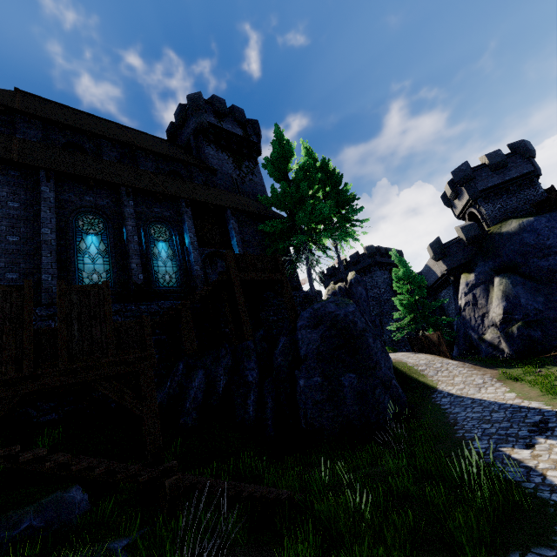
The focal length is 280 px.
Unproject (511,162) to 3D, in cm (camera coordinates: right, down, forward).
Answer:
(2202, -1099, 2634)

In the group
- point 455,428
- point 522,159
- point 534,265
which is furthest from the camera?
point 522,159

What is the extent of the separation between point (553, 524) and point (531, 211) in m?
29.4

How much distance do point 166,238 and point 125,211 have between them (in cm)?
223

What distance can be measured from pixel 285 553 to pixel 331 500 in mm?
1508

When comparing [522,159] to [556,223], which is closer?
[556,223]

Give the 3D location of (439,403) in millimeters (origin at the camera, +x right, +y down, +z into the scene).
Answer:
(8085, 6289, 14023)

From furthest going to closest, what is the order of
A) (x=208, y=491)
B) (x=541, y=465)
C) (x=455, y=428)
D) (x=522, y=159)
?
(x=522, y=159) > (x=455, y=428) > (x=541, y=465) > (x=208, y=491)

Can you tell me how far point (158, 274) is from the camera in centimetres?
1347

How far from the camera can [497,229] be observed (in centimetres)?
2511

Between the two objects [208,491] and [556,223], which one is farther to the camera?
[556,223]

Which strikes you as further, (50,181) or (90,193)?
(90,193)

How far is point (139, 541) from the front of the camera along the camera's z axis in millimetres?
4684

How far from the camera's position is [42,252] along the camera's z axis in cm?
1038

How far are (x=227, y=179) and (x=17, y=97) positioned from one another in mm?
13605

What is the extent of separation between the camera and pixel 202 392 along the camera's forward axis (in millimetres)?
10281

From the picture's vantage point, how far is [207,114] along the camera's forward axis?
24.9m

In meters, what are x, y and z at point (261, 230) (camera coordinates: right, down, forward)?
(-1.19, -3.38, 19.50)

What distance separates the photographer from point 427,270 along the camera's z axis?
3541 centimetres

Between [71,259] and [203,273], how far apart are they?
5515mm

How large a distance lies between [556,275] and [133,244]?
2770cm

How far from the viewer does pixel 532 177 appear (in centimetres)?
2564

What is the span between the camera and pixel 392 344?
40.3 m
